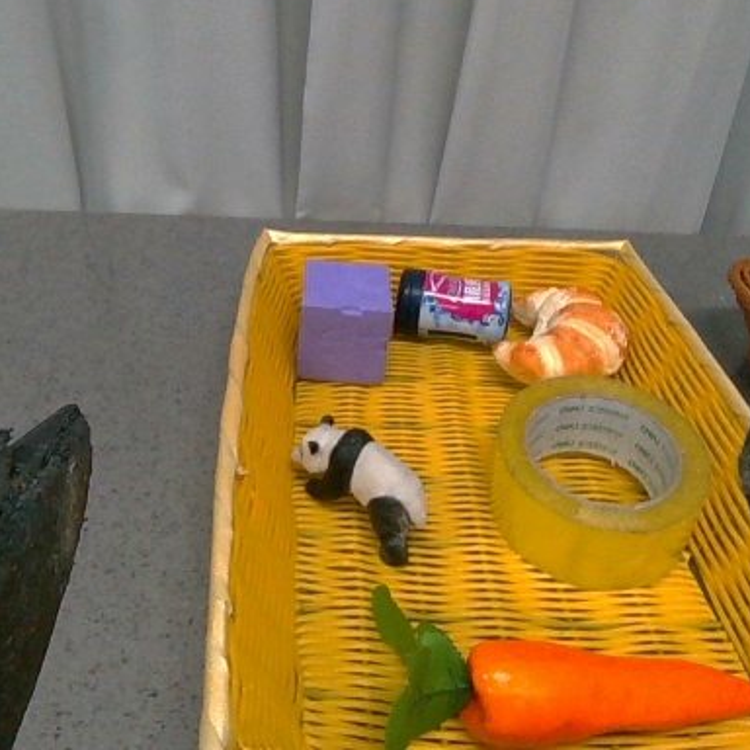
(1) Would the gripper have to move left or right to meet the yellow tray-like basket @ 301,670? Tell me briefly.
Solution: Left, judging by the image.
(2) fingers to the tape how far
[mm] Tell me briefly.
Solution: About 321 mm straight-line.
(3) how much further forward from the jaw tips to the yellow tray-like basket @ 301,670
[mm] Tell me briefly.
Solution: Around 137 mm to go.
